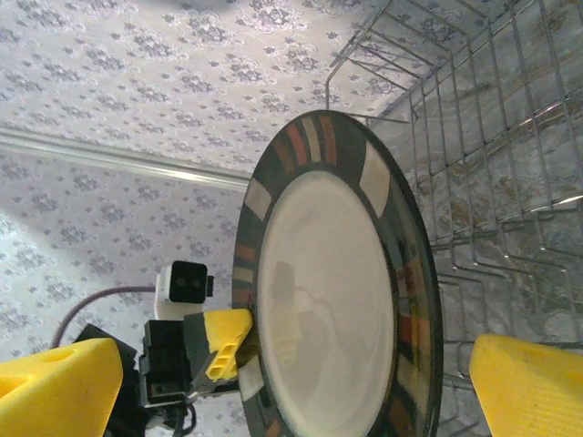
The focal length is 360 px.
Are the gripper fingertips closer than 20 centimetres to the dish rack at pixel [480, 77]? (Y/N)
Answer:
N
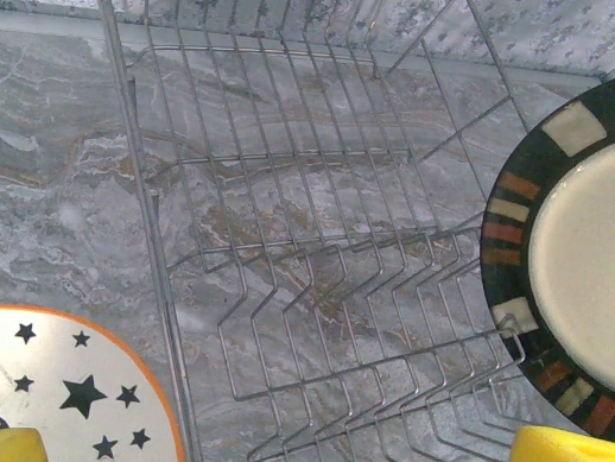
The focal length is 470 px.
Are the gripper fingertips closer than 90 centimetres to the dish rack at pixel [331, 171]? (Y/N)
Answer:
Y
